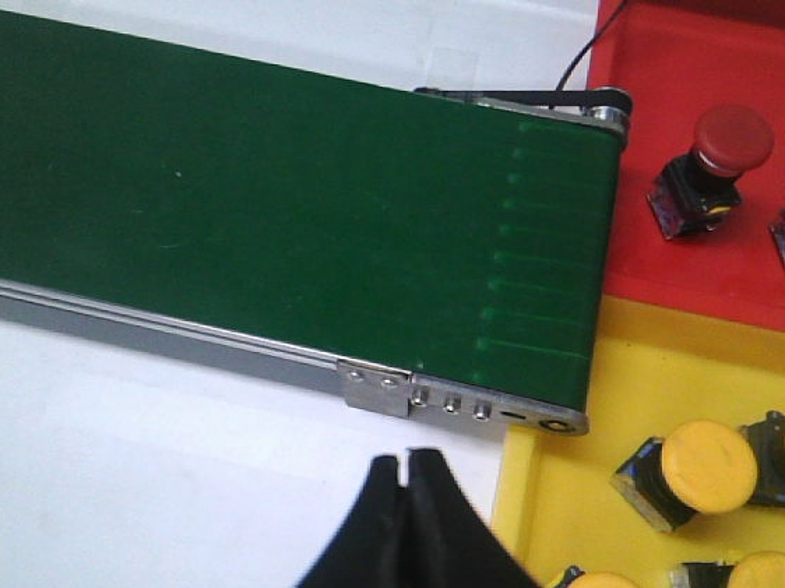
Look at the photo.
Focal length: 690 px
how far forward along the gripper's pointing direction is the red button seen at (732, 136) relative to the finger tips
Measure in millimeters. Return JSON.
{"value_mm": 252}
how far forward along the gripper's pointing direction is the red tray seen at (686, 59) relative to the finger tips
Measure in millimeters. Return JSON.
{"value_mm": 388}
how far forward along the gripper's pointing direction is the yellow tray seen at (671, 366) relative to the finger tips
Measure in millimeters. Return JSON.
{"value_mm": 245}
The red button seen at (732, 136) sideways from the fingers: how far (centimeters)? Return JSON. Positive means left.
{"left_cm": -15.7}
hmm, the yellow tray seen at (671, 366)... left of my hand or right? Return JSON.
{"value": "right"}
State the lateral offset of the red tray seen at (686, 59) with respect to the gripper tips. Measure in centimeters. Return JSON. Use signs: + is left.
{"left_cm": -18.1}
